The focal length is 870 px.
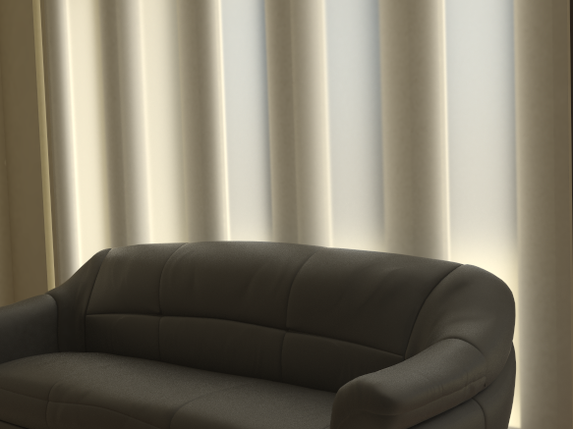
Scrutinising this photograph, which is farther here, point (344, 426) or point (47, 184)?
point (47, 184)

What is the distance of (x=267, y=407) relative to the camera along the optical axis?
9.07 feet

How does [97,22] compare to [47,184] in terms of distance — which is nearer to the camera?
[97,22]

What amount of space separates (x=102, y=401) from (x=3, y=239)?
2.35m

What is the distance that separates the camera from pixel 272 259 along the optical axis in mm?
3384

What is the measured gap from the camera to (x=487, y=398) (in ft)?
9.05

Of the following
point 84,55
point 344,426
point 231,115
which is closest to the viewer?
point 344,426

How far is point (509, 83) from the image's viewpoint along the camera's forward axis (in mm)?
3120

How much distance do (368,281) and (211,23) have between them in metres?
1.53

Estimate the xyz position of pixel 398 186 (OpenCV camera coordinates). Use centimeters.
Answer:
(43, -11, 341)

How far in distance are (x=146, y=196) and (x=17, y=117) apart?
1197 millimetres

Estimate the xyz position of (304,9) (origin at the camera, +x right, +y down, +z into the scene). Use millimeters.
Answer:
(70, -845, 3634)

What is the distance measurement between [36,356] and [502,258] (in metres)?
1.95

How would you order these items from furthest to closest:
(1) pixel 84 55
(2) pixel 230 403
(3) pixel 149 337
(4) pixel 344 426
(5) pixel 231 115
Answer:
(1) pixel 84 55 → (5) pixel 231 115 → (3) pixel 149 337 → (2) pixel 230 403 → (4) pixel 344 426

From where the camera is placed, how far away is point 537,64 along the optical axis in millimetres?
3057

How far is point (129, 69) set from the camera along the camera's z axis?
4.31 meters

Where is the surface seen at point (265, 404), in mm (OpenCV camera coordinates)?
(-67, 611, 2788)

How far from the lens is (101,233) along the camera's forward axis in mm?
4529

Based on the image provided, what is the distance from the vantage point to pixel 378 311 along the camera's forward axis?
302 centimetres

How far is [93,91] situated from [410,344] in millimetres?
2365

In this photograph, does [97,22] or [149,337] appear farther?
[97,22]

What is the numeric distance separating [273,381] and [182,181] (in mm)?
1253

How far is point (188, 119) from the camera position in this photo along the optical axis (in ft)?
13.4
